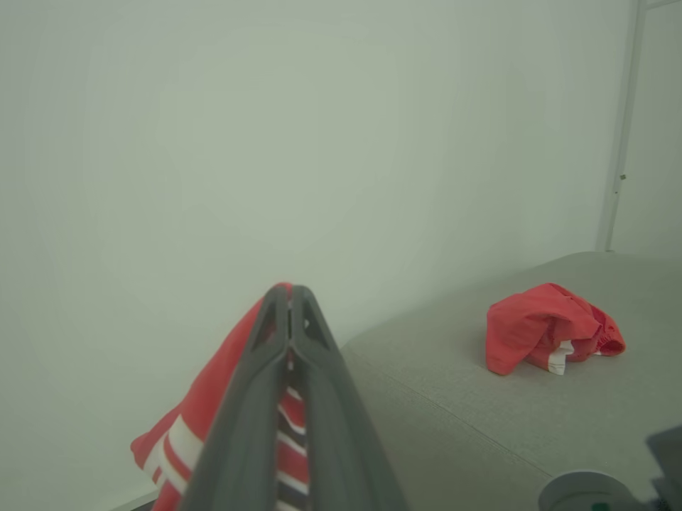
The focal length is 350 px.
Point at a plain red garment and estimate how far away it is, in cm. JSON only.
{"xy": [540, 329], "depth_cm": 48.0}
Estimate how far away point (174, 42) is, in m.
0.527
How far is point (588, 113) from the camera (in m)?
1.239
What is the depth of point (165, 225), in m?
0.590
